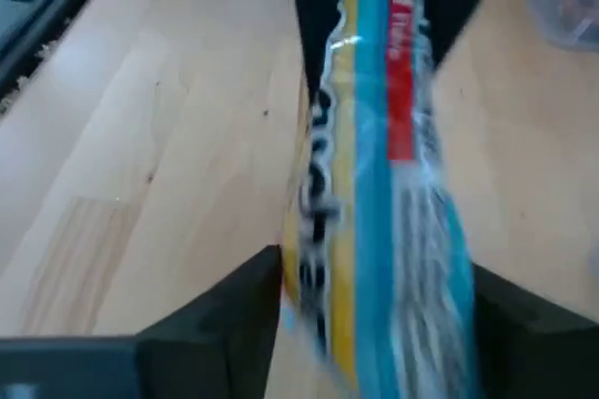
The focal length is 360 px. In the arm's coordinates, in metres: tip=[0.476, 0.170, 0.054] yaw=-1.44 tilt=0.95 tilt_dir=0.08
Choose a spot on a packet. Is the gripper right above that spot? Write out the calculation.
Packet: pixel (377, 278)
Where the gripper would land: (347, 260)
Offset right in the image ~ -0.001 m
Offset up in the image ~ -0.020 m
Image right, in the arm's axes = (cos(yaw), sin(yaw)) = (cos(-1.44), sin(-1.44)) = (0.130, -0.991)
Image up, in the arm's axes = (-sin(yaw), cos(yaw)) = (0.991, 0.130)
Move = offset right * image right + offset up * image up = -0.001 * (0.130, -0.991) + (-0.020) * (0.991, 0.130) = (-0.020, -0.002) m
Target = tip + move = (0.476, 0.170) + (-0.020, -0.002) = (0.456, 0.168) m
Distance to move = sqrt((-0.020)**2 + (-0.002)**2) = 0.02010 m
Lined up (within 0.02 m)? 0.02010 >= 0.02, so no
